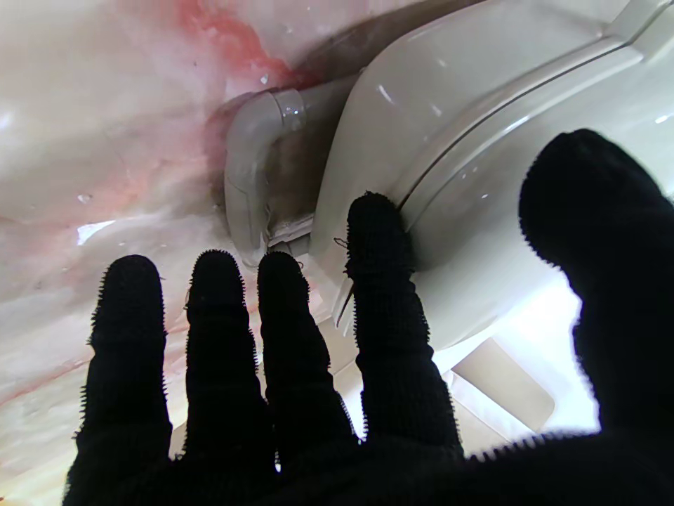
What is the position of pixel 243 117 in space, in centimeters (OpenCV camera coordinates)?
(-3.7, -5.4, 14.8)

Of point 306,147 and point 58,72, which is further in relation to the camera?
point 306,147

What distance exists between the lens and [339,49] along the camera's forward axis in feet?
0.51

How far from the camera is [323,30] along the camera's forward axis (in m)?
0.14

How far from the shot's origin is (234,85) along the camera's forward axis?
13.7cm

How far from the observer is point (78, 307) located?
0.609 feet

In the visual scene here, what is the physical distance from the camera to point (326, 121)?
17.4cm

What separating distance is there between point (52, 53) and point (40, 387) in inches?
8.85

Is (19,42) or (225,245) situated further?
(225,245)

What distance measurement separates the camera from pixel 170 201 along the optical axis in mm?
165

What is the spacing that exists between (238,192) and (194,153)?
2.8 cm

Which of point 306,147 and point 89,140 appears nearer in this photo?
point 89,140

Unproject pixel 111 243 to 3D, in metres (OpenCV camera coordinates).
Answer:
(-0.102, -0.004, 0.164)

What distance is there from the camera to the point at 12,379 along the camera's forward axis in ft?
0.66

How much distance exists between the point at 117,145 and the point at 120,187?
0.02 meters

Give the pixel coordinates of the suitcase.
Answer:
(480, 105)

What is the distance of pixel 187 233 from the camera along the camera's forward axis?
191 millimetres
